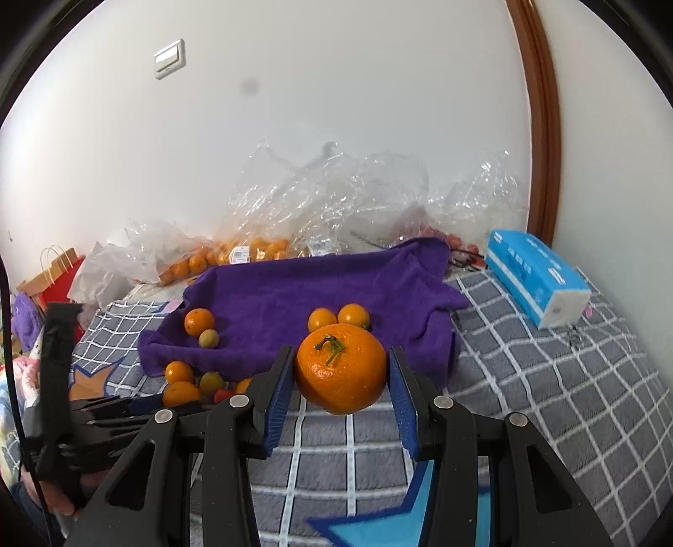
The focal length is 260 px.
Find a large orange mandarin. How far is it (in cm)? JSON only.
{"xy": [344, 384], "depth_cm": 9.5}
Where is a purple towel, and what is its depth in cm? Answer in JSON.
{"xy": [260, 304], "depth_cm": 35.3}
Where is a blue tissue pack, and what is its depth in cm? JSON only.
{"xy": [550, 291], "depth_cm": 20.7}
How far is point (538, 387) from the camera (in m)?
0.173
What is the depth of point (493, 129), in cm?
39.9
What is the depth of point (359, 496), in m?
0.138
